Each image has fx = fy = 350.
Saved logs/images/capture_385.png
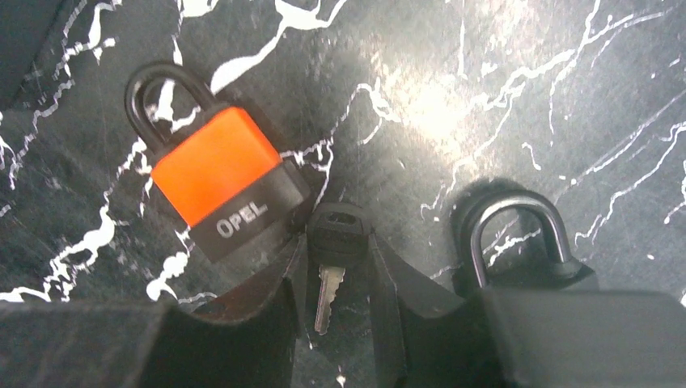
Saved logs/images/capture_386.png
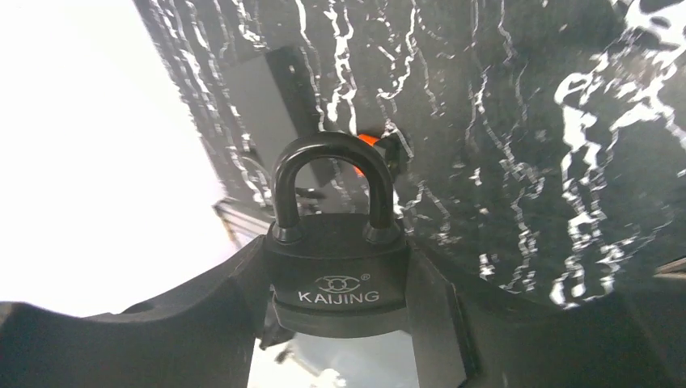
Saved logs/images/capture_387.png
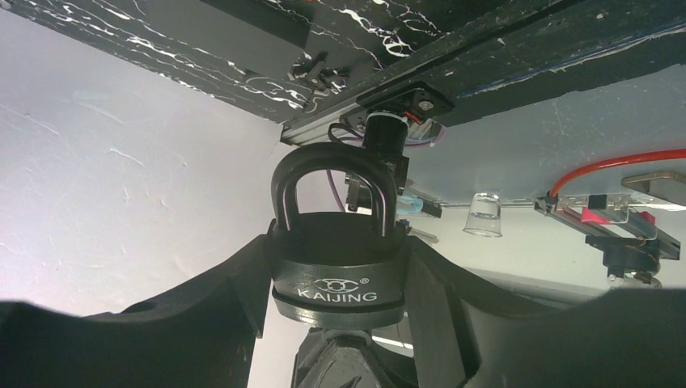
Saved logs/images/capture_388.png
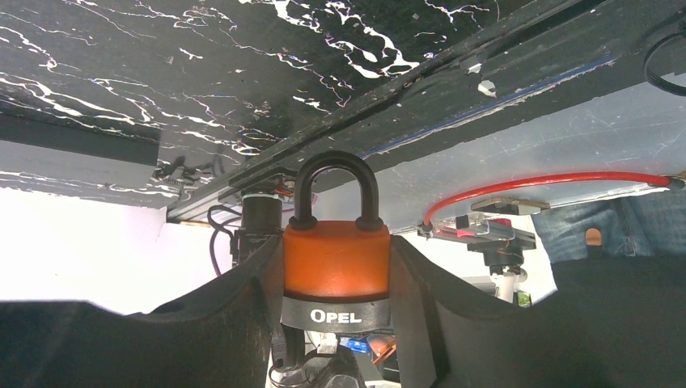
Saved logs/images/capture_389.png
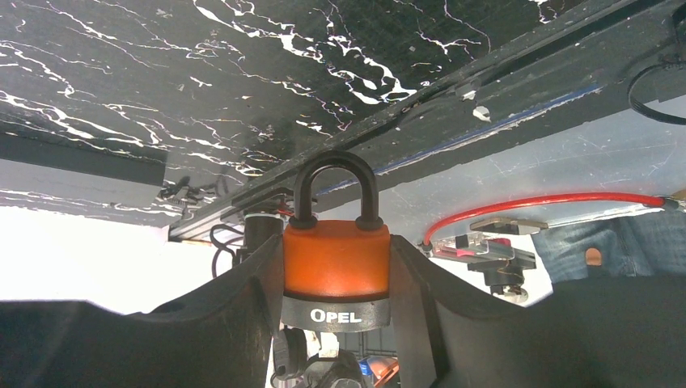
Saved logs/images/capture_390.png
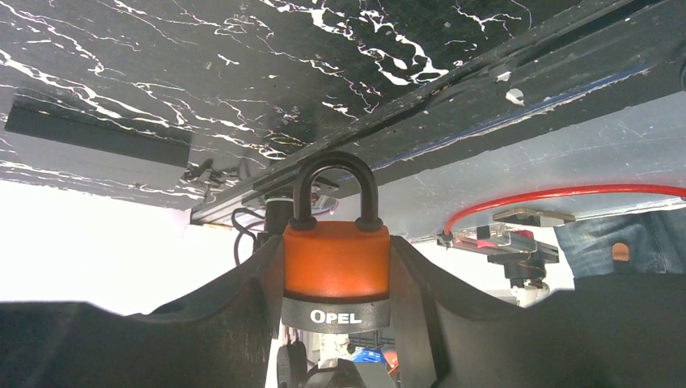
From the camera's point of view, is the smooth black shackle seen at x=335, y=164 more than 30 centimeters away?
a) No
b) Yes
a) No

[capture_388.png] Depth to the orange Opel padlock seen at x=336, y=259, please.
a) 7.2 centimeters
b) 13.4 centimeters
b) 13.4 centimeters

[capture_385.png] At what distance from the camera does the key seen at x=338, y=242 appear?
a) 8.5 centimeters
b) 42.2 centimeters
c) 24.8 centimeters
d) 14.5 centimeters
d) 14.5 centimeters

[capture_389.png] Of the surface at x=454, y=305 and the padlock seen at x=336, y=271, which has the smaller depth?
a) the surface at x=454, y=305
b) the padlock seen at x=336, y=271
a) the surface at x=454, y=305

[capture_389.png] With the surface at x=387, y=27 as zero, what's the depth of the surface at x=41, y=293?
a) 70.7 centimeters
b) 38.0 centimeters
b) 38.0 centimeters

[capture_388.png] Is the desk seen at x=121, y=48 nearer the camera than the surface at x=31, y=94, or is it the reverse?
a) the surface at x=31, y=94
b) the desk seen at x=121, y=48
b) the desk seen at x=121, y=48

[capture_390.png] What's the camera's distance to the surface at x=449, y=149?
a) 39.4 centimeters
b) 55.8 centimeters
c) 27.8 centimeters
a) 39.4 centimeters

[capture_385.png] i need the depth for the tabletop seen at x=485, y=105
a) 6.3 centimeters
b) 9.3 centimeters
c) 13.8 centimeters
c) 13.8 centimeters

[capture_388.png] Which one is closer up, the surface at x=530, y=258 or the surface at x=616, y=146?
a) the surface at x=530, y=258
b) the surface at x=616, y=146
b) the surface at x=616, y=146

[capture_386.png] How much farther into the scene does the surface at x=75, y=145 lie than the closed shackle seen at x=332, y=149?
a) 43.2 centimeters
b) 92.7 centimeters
a) 43.2 centimeters

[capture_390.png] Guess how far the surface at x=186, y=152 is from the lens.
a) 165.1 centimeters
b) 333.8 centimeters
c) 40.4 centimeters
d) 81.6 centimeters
c) 40.4 centimeters

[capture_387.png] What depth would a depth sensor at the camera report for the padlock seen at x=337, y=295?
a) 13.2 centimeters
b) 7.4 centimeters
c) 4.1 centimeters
a) 13.2 centimeters

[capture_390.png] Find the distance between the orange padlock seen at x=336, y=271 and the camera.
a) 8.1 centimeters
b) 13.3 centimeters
b) 13.3 centimeters

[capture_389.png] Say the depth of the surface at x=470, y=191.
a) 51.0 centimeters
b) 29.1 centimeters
a) 51.0 centimeters

